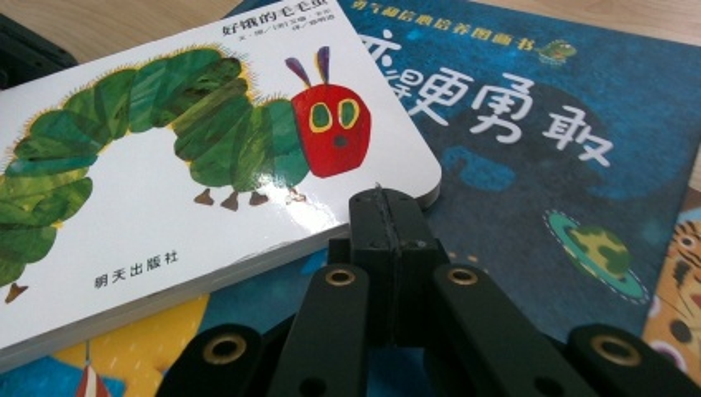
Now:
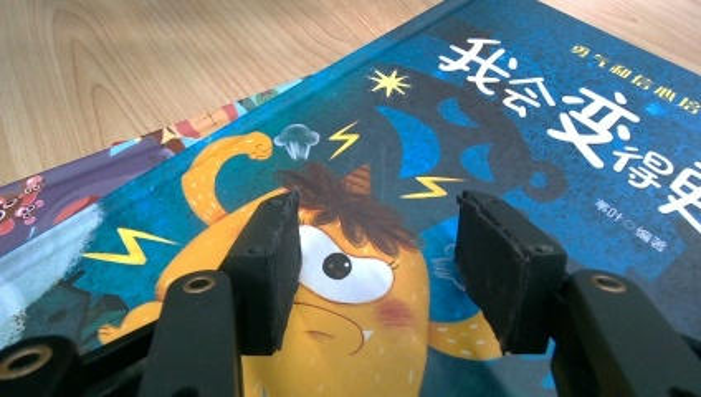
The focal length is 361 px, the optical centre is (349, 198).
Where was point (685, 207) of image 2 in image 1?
[428, 106]
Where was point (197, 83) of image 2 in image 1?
hidden
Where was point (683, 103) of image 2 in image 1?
[438, 23]
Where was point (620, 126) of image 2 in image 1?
[385, 57]
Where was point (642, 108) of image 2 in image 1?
[404, 37]
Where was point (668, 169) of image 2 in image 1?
[419, 80]
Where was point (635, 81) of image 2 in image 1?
[401, 17]
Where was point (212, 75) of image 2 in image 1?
hidden
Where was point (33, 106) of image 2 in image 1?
out of view
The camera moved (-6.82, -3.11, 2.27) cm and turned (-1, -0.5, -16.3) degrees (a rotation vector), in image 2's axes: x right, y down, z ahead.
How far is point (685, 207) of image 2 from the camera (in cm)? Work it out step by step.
In image 1: (428, 106)
Lens distortion: small
Corrected for the turn = (428, 106) rotated by (1, 0.5, 16.3) degrees = (455, 126)
Parallax in x = 455 - 685 = -230 px
Pixels from centre = 455 - 349 = 106 px
Depth = (focal length × move right - pixels from centre × move ahead) / parallax = (361 × (-6.82) - 106 × 2.27) / (-230) = (-2462.02 - 240.62) / (-230) = -2702.64 / (-230) = 11.8 cm
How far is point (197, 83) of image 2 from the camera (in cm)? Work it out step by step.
In image 1: hidden, so can't triangulate
Estimated depth ≈ 19.4 cm
